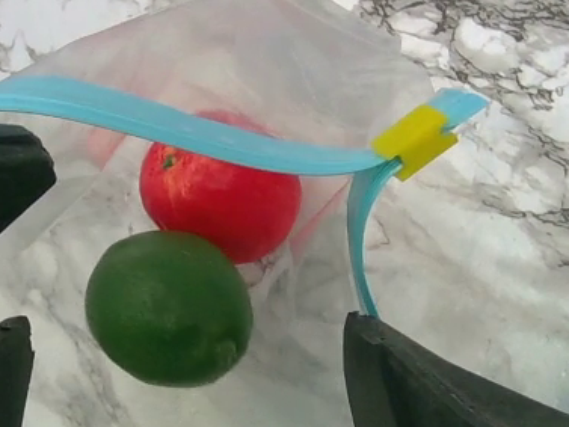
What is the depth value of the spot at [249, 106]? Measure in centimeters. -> 36.7 cm
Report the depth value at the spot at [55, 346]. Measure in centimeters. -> 37.3 cm
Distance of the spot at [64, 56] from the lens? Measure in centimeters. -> 42.9 cm
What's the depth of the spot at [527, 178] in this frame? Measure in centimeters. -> 31.2 cm
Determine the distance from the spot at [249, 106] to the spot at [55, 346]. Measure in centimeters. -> 20.1 cm
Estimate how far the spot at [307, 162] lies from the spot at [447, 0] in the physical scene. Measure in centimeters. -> 26.1 cm
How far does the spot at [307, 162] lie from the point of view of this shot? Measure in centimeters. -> 13.0 cm
